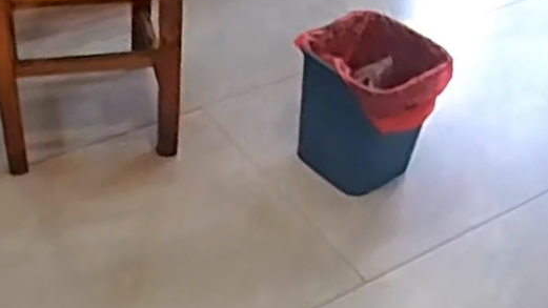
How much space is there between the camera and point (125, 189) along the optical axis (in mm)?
1549

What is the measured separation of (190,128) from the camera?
174.2 centimetres

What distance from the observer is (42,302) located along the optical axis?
125.9 cm

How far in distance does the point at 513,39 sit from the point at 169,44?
109.5 cm

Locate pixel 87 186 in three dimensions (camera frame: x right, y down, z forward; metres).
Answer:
(-0.372, 0.066, 1.549)

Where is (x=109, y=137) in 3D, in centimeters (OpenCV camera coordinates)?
(-35.9, -3.6, 169.4)

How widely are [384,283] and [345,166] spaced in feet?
0.850

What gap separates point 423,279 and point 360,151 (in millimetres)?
264

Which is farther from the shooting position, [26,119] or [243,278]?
[26,119]

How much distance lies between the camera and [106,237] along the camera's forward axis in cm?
142.1

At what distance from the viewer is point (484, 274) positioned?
146.5 centimetres

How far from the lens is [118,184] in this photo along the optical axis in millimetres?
1556

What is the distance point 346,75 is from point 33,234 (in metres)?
0.643

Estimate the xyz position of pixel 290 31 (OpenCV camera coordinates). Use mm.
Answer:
(42, -307, 1951)

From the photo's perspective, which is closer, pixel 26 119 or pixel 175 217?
pixel 175 217

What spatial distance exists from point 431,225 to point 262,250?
32.9 centimetres

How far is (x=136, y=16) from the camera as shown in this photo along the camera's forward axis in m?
1.774

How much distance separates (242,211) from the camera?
60.55 inches

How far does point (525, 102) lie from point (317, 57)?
74.0cm

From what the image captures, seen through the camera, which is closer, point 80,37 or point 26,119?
point 26,119

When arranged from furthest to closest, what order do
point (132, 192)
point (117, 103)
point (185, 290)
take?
point (117, 103) > point (132, 192) > point (185, 290)

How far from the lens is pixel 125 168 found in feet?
5.276

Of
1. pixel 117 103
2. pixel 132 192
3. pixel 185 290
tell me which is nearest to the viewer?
pixel 185 290
